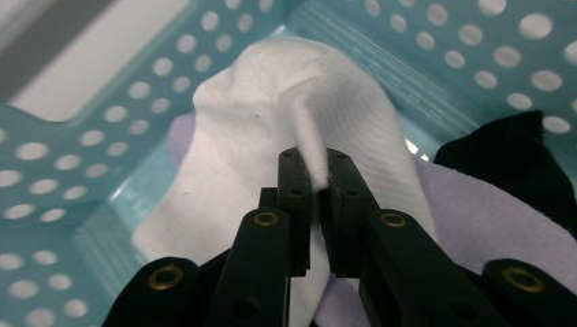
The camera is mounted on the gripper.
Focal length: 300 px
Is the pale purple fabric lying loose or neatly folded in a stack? Lying loose
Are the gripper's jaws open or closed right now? Closed, pinching fabric
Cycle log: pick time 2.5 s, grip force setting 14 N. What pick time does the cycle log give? The log gives a pick time of 2.5 s.
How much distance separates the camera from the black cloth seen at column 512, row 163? Approx. 0.111 meters
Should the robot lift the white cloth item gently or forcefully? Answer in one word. Gently
